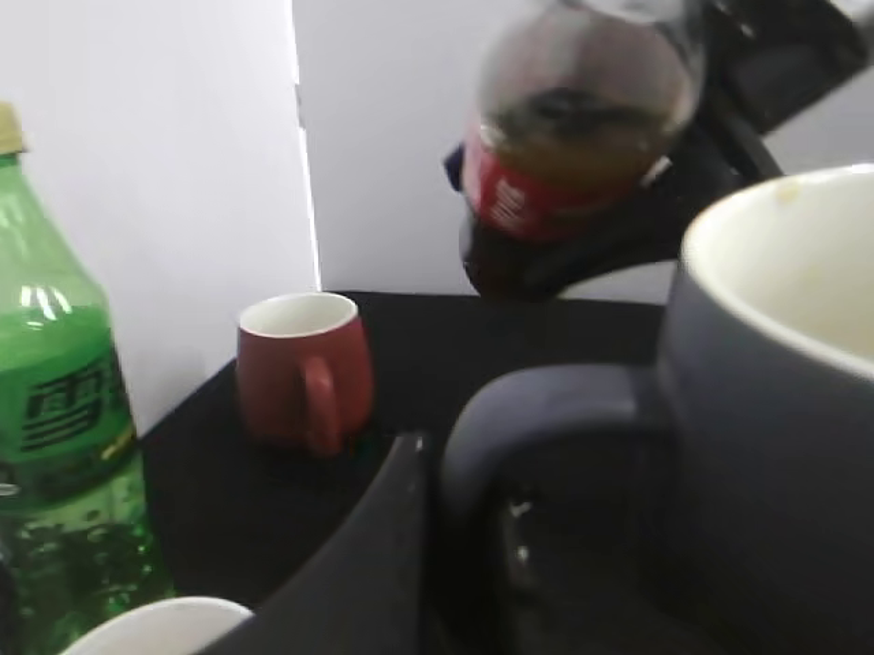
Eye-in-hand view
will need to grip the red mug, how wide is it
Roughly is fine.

89 millimeters

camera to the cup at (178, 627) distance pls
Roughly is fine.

220 millimeters

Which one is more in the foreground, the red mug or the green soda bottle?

the green soda bottle

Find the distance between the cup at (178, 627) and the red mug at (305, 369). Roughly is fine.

209 millimeters

